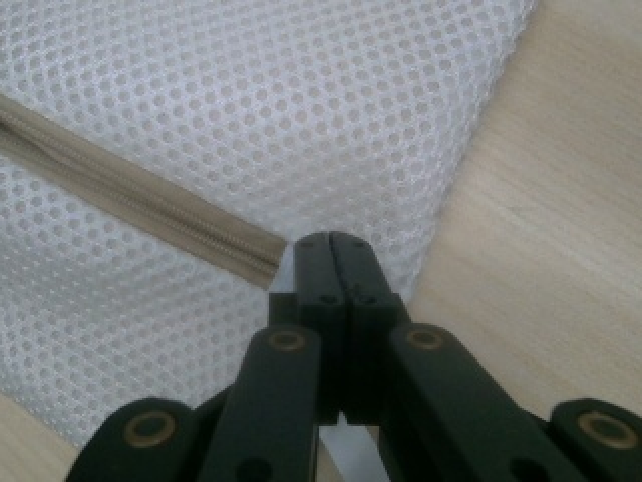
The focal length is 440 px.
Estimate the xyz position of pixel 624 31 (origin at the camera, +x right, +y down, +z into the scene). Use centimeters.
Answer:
(7.6, -5.3, 11.5)

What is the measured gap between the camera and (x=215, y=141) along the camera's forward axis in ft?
0.37

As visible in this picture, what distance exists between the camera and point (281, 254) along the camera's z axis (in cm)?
10.0

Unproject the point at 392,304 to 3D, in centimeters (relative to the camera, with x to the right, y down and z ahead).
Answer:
(1.1, 1.0, 7.1)

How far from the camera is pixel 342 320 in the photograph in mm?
71

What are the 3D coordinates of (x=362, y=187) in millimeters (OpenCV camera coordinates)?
(9, -12, 102)

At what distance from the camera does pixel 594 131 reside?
0.12 meters

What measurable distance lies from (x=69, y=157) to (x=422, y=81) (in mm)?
103

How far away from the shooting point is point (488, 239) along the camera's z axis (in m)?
0.12

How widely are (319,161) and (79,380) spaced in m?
0.09

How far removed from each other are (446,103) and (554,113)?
2.7 cm

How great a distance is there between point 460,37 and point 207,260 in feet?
0.29

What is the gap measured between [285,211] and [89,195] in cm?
5.5

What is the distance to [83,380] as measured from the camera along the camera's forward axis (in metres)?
0.11

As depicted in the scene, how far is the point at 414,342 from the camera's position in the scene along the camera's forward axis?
0.214 ft

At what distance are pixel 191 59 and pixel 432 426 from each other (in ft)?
0.38

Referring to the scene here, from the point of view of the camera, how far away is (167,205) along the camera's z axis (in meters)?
0.10

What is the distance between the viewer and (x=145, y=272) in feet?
0.32
